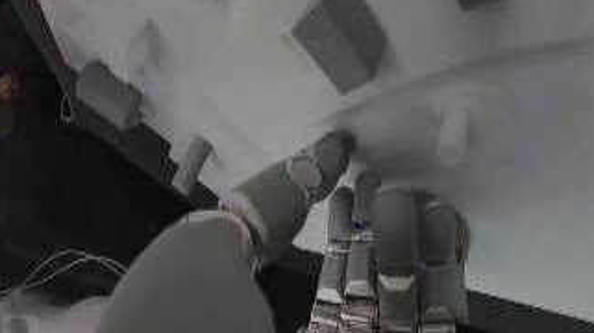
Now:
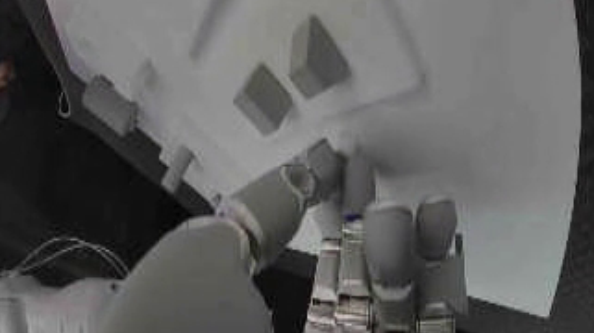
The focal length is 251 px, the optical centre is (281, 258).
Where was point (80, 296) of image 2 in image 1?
[86, 315]
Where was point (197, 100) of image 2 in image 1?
[216, 70]
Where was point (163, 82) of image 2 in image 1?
[171, 51]
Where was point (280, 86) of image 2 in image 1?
[364, 15]
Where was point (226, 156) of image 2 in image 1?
[253, 145]
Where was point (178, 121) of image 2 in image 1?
[191, 102]
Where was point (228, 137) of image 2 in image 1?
[258, 119]
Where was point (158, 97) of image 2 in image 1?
[164, 76]
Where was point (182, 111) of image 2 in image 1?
[195, 91]
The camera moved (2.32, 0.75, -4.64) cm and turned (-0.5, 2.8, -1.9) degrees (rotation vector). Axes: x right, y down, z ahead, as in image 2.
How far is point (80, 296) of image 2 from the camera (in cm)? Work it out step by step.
Same point in image 1: (86, 315)
Lens distortion: too large to triangulate
Estimated depth ≈ 34.1 cm
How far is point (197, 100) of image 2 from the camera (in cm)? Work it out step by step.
Same point in image 1: (216, 70)
Lens distortion: too large to triangulate
Estimated depth ≈ 16.6 cm
